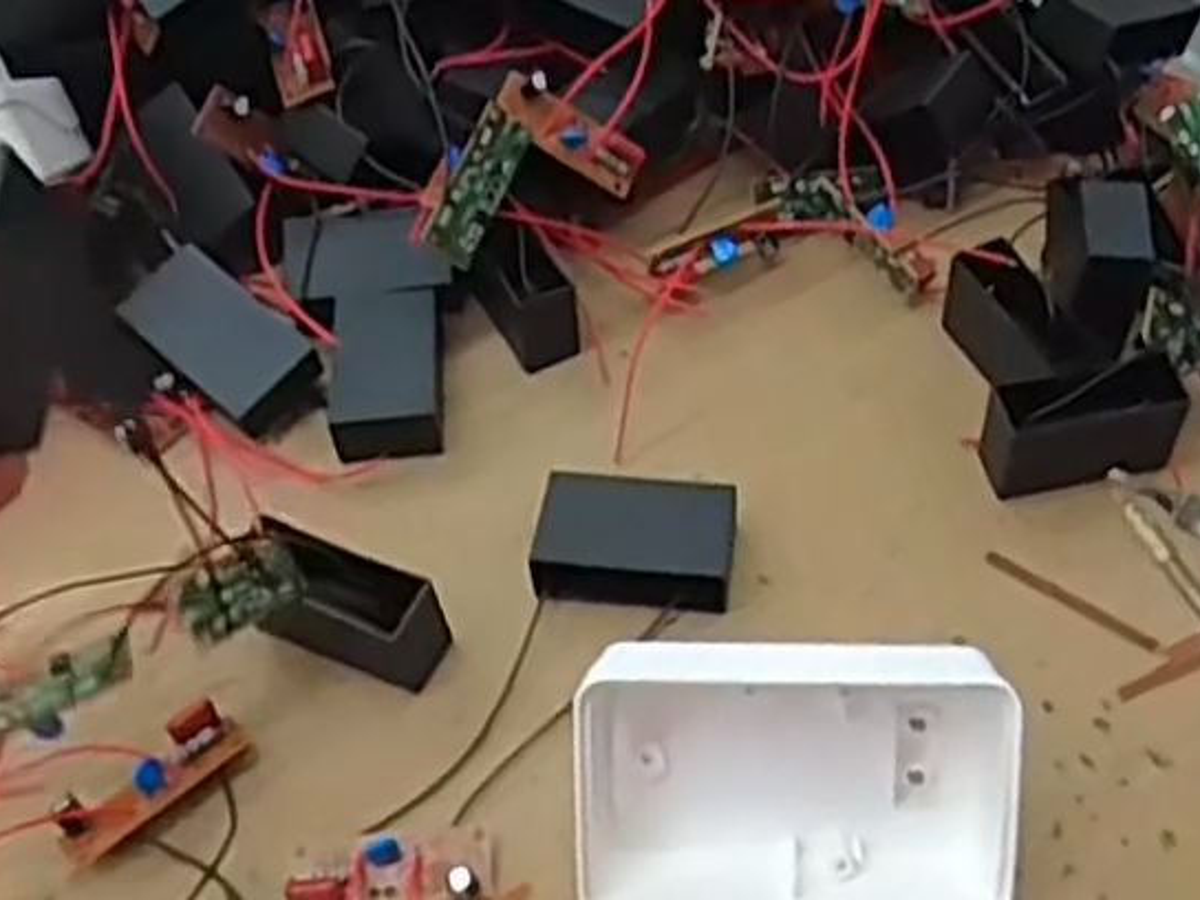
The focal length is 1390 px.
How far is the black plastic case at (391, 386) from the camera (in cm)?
39.0
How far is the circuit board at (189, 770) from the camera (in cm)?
31.7
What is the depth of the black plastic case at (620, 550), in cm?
35.4
